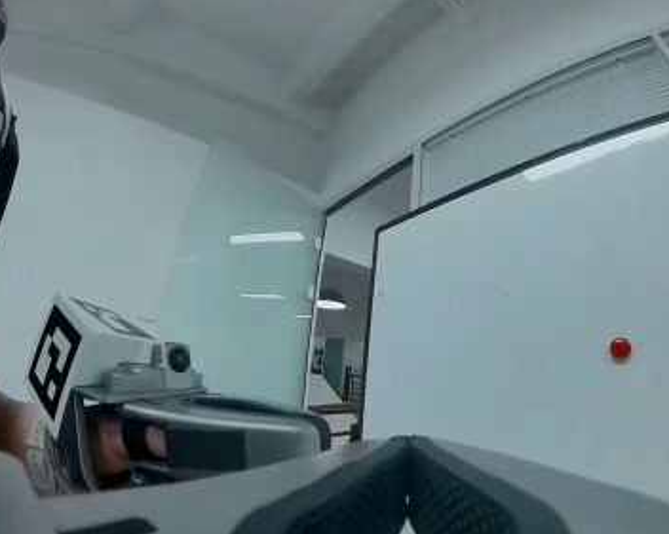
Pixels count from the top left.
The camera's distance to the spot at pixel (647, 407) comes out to 206 mm.
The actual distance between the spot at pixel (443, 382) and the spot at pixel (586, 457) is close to 300 mm.
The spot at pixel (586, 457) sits 252 mm from the camera.
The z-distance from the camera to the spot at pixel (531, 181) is 470 mm.
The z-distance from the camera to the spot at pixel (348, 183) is 1867 mm.
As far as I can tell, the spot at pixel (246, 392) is 1511 mm from the camera.
